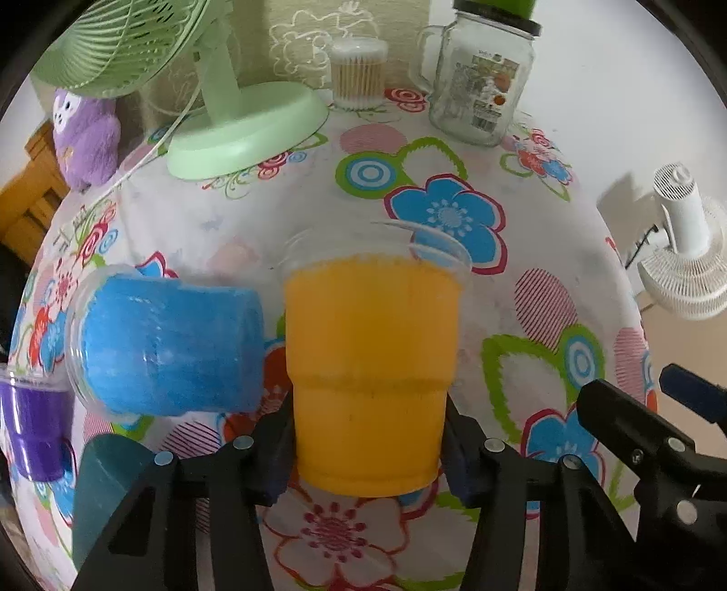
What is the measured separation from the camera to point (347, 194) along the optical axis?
0.18m

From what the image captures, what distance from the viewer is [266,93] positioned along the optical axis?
21.1 cm

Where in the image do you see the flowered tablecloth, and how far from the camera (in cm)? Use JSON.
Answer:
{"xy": [522, 272], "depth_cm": 15.9}

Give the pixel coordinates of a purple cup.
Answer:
[32, 432]

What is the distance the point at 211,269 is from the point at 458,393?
0.16m

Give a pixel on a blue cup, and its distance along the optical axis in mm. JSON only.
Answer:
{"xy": [168, 345], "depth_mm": 82}

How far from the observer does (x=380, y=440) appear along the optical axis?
7.5cm

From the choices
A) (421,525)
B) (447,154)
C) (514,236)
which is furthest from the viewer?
(447,154)

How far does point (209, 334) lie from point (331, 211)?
11.8 centimetres

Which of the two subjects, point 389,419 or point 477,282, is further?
point 477,282

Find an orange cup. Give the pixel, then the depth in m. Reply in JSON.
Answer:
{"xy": [368, 363], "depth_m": 0.076}

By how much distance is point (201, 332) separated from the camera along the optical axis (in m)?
0.09

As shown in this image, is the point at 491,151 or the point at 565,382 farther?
the point at 491,151

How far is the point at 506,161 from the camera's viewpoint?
0.673ft

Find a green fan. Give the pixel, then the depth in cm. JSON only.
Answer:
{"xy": [241, 127], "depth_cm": 18.8}

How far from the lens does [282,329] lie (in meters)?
0.14

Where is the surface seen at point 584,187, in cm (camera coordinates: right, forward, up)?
(23.4, 20.6, 13.9)

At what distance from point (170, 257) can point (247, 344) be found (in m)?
0.12

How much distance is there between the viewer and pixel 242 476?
6.3 centimetres

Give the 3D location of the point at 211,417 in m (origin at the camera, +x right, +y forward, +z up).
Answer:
(-0.080, 0.122, -0.052)

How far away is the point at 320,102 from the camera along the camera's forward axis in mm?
218

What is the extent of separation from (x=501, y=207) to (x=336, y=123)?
0.17 m
